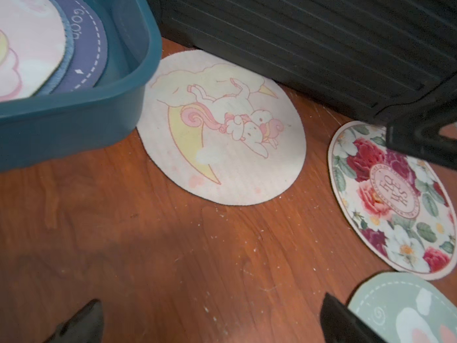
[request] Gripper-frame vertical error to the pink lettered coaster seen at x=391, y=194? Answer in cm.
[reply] 4.0 centimetres down.
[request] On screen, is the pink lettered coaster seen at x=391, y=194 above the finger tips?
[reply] Yes.
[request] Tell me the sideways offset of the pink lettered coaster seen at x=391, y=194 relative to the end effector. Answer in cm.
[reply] 20.1 centimetres right.
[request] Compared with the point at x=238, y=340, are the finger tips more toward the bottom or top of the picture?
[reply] Top.
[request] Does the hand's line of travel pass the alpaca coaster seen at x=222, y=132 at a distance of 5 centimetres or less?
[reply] Yes.
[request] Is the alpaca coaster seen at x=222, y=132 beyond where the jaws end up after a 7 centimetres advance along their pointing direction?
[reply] Yes.
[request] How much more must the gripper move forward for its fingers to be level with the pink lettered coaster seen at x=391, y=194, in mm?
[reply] 154 millimetres.
